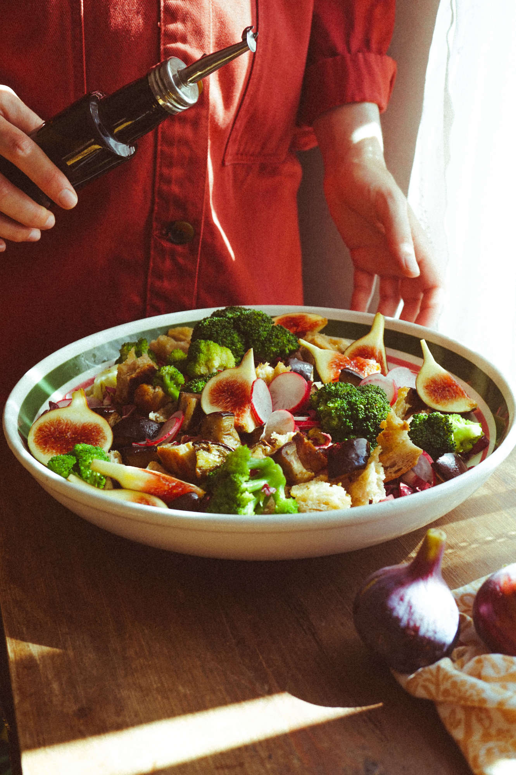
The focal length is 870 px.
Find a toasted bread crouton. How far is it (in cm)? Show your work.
Pixel: (397, 447)
Edge pixels: (393, 411), (399, 476)
Size in the image = √((399 - 393)² + (476 - 411)²) = 65 px
Actual size ≈ 3.6 cm
Depth = focal length · actual size / size in the image = 870 · 3.6 / 65 = 48.2 cm
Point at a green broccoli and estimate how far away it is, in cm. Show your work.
Pixel: (248, 333)
Edge pixels: (200, 321), (298, 346)
Size in the image = √((298 - 200)² + (346 - 321)²) = 101 px
Actual size ≈ 7.1 cm
Depth = focal length · actual size / size in the image = 870 · 7.1 / 101 = 61.2 cm
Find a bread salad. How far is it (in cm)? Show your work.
Pixel: (260, 418)
Edge pixels: (31, 427), (480, 418)
Size in the image = √((480 - 31)² + (427 - 418)²) = 449 px
Actual size ≈ 26.8 cm
Depth = focal length · actual size / size in the image = 870 · 26.8 / 449 = 51.9 cm
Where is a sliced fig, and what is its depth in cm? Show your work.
Pixel: (145, 480)
Edge pixels: (91, 465), (203, 494)
Size in the image = √((203 - 91)² + (494 - 465)²) = 116 px
Actual size ≈ 6.1 cm
Depth = focal length · actual size / size in the image = 870 · 6.1 / 116 = 45.8 cm
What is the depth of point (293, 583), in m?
0.459
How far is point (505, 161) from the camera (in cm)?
74.5
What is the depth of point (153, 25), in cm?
62.2
